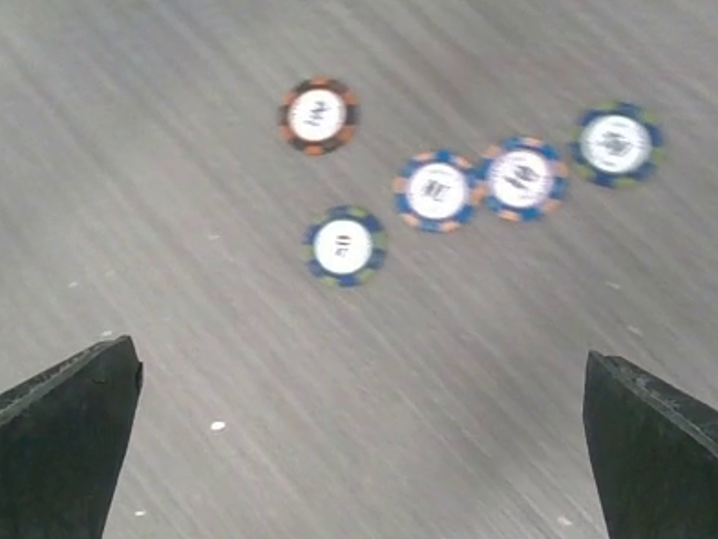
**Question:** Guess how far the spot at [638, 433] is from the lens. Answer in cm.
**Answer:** I'd estimate 11.8 centimetres.

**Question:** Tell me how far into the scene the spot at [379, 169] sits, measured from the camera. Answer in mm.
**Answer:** It's about 393 millimetres away.

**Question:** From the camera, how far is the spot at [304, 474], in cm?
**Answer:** Its depth is about 38.5 centimetres.

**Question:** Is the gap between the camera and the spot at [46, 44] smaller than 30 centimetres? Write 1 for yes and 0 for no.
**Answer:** 0

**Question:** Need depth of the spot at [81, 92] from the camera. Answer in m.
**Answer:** Somewhere near 0.446 metres.

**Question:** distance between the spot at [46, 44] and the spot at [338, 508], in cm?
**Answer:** About 30.8 centimetres, straight-line.

